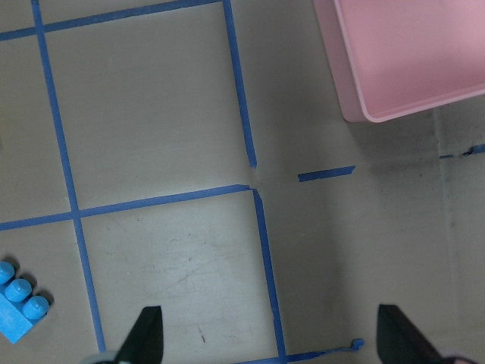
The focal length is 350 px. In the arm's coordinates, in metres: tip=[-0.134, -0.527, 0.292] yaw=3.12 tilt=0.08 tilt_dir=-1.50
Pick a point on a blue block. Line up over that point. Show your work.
Blue block: at (19, 304)
Going straight down, the gripper lands at: (257, 219)
Gap right in the picture: about -0.313 m
Gap up in the picture: about -0.104 m
Picture right, in the arm's axes = (cos(yaw), sin(yaw)) = (cos(3.12), sin(3.12)) = (-1.000, 0.022)
Picture up, in the arm's axes = (-sin(yaw), cos(yaw)) = (-0.022, -1.000)
Move = gap right * picture right + gap up * picture up = -0.313 * (-1.000, 0.022) + (-0.104) * (-0.022, -1.000) = (0.315, 0.097) m
New position = tip + move = (-0.134, -0.527) + (0.315, 0.097) = (0.181, -0.430) m
Length of the move = sqrt(0.315^2 + 0.097^2) = 0.330 m
Lined up before moving (within 0.02 m)? 0.330 >= 0.02, so no
